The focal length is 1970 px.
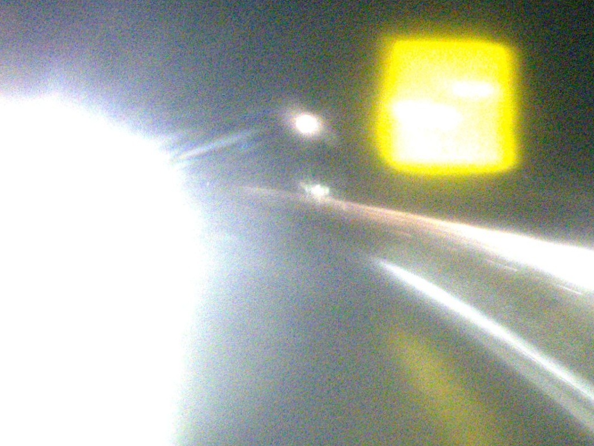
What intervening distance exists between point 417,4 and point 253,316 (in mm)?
7952

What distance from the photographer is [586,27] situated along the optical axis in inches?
1747

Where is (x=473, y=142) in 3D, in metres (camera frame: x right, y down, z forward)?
(4.02, -1.81, 44.87)

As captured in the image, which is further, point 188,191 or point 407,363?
point 188,191

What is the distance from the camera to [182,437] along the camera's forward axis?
463 inches

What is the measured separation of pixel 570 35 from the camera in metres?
44.5

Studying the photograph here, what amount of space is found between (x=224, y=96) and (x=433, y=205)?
16.9 metres

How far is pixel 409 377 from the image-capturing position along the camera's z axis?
4479cm

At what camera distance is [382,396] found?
147ft

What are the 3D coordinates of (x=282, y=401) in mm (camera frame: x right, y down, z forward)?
(-337, 4006, 44756)

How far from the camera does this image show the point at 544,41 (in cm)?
4457

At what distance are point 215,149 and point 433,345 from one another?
17511 millimetres

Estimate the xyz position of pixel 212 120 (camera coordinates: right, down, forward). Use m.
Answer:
(-2.57, -3.09, 60.40)

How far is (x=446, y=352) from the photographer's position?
44814 millimetres

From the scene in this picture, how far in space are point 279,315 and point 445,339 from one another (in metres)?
3.82

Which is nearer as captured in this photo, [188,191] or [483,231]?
[483,231]

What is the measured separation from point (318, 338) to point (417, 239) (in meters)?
3.19

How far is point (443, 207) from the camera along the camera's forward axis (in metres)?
44.9

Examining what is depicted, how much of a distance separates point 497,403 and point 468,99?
6.89 metres

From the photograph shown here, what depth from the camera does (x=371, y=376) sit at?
4491 centimetres

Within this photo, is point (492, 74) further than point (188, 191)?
No
